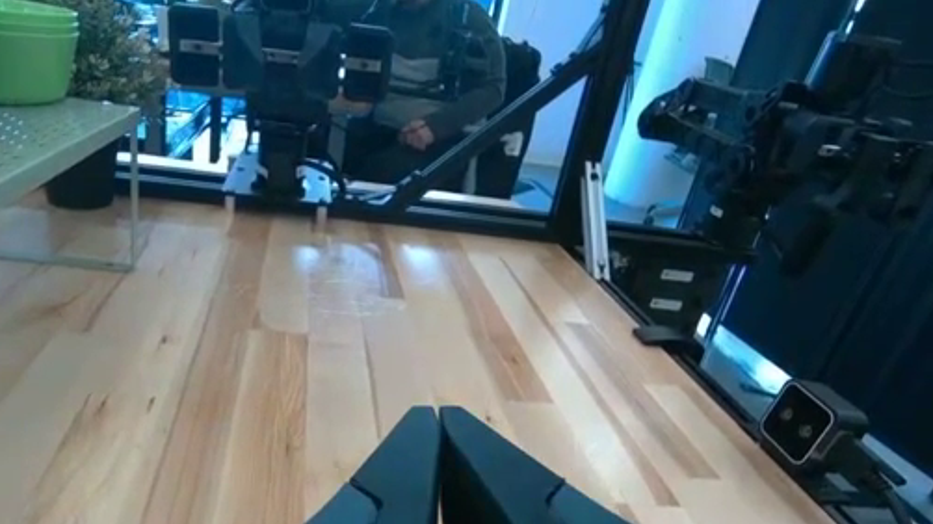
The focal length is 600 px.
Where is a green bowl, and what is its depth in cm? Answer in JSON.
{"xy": [23, 65], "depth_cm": 38.9}
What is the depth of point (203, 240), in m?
0.60
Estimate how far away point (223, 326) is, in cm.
45.7
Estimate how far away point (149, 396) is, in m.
0.37
